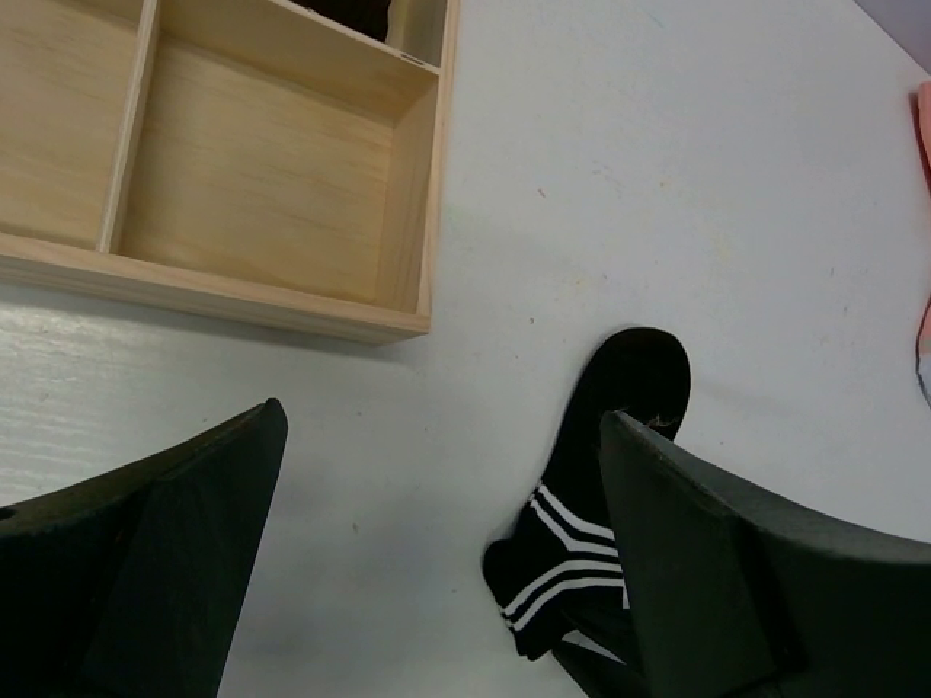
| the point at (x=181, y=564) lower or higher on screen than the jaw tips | Lower. |
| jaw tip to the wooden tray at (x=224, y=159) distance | 16.4 cm. |
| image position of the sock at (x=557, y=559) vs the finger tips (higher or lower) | Lower. |
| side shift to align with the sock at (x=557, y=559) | 5.6 cm right. |
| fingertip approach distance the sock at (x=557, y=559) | 2.8 cm. |
